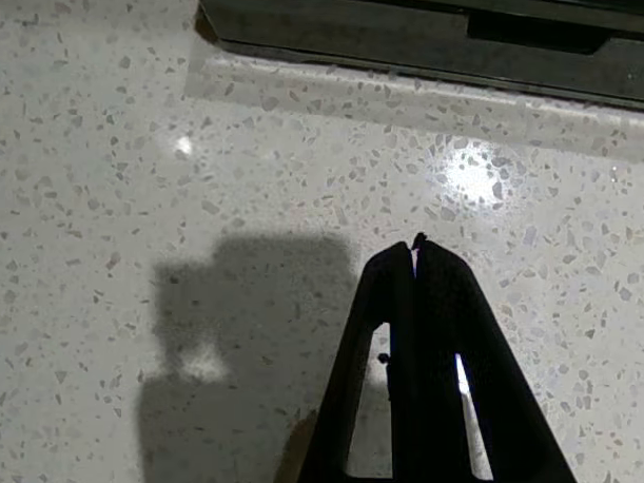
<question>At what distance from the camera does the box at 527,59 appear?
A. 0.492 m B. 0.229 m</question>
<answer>B. 0.229 m</answer>
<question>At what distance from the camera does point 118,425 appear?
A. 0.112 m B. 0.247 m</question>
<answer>B. 0.247 m</answer>
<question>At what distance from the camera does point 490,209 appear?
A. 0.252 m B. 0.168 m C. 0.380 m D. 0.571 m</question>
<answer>A. 0.252 m</answer>
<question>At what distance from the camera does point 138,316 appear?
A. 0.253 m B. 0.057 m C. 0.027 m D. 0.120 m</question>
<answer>A. 0.253 m</answer>
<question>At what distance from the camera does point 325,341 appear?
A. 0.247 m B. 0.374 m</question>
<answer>A. 0.247 m</answer>
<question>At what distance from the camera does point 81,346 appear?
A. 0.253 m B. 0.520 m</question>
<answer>A. 0.253 m</answer>
